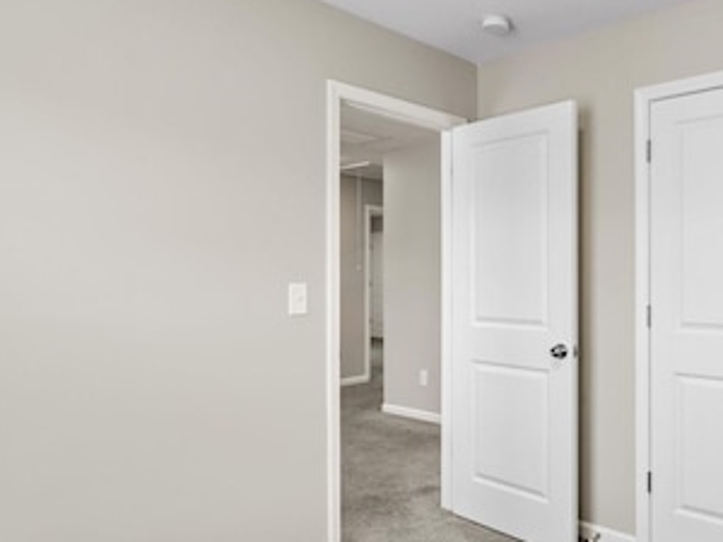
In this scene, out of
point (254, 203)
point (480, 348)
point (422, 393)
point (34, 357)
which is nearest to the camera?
point (34, 357)

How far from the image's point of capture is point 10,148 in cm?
207

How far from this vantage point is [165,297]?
235 centimetres

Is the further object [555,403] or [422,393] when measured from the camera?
[422,393]

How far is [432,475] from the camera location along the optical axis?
3954 mm

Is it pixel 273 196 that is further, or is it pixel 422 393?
pixel 422 393

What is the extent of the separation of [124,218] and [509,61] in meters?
2.09

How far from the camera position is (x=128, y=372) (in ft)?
7.48

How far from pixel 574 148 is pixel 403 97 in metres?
0.88

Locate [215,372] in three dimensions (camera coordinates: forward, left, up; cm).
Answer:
(247, 50, -37)

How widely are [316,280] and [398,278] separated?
324 centimetres

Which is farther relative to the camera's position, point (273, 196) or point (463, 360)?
point (463, 360)

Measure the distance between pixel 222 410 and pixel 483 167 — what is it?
166cm

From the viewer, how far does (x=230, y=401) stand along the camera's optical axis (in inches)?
98.7

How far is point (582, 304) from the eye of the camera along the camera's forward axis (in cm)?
291

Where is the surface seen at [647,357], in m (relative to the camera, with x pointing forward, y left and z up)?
(2.61, -1.29, -0.39)

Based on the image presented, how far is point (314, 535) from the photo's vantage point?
272 cm

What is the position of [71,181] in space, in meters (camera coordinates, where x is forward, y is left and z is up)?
(2.17, 0.86, 0.28)

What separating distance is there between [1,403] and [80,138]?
82cm

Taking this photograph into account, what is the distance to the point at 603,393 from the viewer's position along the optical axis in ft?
9.24

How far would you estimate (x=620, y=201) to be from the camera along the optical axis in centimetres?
274

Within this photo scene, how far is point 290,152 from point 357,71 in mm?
558

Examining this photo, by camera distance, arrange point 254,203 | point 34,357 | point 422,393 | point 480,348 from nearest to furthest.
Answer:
point 34,357
point 254,203
point 480,348
point 422,393
